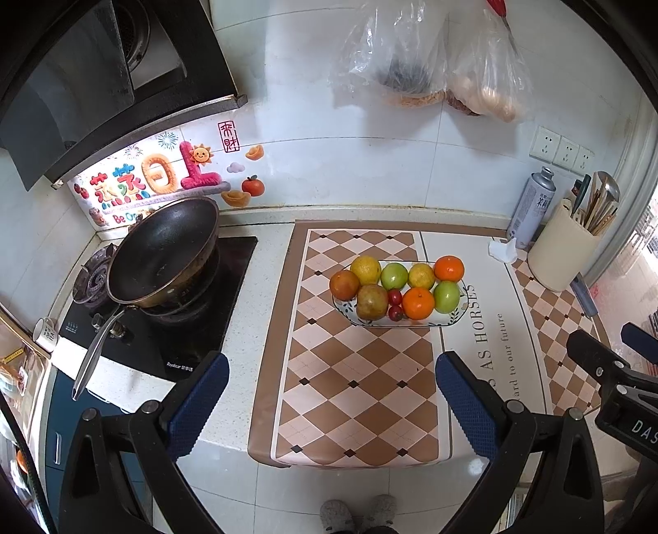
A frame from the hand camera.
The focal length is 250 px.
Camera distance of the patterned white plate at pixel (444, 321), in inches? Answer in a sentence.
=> The camera sees the patterned white plate at pixel (444, 321) at a depth of 17.4 inches.
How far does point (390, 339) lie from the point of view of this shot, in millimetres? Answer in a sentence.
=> Point (390, 339) has a depth from the camera of 448 millimetres.
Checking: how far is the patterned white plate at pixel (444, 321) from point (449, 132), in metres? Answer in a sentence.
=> The distance from the patterned white plate at pixel (444, 321) to point (449, 132) is 0.408 metres.
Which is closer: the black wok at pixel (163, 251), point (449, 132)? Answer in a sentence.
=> Of the black wok at pixel (163, 251) and point (449, 132), the camera is closer to point (449, 132).
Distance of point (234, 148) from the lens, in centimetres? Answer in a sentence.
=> In camera coordinates, point (234, 148) has a depth of 51.0 centimetres.
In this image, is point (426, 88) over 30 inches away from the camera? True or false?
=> false
